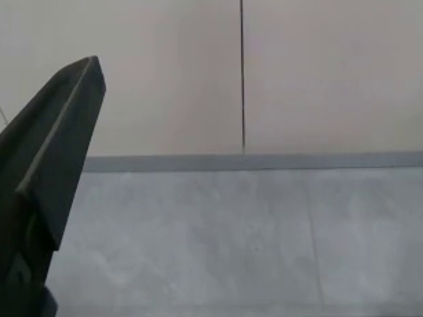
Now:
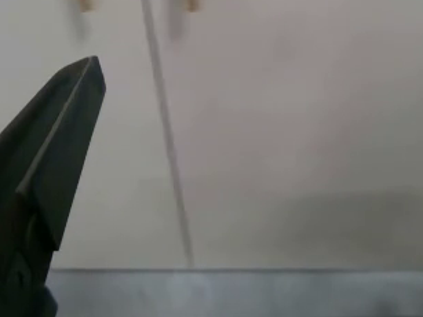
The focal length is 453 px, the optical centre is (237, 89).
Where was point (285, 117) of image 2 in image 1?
[327, 1]
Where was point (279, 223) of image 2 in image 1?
[314, 103]
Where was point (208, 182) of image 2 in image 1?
[265, 61]
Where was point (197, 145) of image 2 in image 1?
[262, 26]
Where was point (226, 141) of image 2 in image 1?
[283, 22]
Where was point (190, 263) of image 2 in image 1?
[241, 146]
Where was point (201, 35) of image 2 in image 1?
out of view
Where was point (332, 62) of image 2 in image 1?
out of view
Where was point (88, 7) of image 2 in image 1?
out of view
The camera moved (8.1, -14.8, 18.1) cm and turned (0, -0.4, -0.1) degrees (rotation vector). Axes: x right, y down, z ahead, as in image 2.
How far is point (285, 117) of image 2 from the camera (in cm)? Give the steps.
Match in image 1: (327, 1)
Lens distortion: small
With the camera's turn undone = (327, 1) rotated by (0, 0.4, 0.1) degrees = (330, 1)
Shift in y = 1 - 117 = -116 px
Pixels from centre = 1 - 89 = -88 px
Depth = (focal length × move down - pixels from centre × move ahead) / shift = (453 × (-14.8) - (-88) × 18.1) / (-116) = (-6704.4 - (-1592.8)) / (-116) = -5111.6 / (-116) = 44.1 cm
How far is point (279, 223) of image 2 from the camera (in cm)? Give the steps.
Match in image 1: (314, 103)
Lens distortion: small
With the camera's turn undone = (314, 103) rotated by (0, 0.4, 0.1) degrees = (317, 103)
Shift in y = 103 - 223 = -120 px
Pixels from centre = 103 - 89 = 14 px
Depth = (focal length × move down - pixels from centre × move ahead) / shift = (453 × (-14.8) - 14 × 18.1) / (-120) = (-6704.4 - 253.4) / (-120) = -6957.8 / (-120) = 58.0 cm
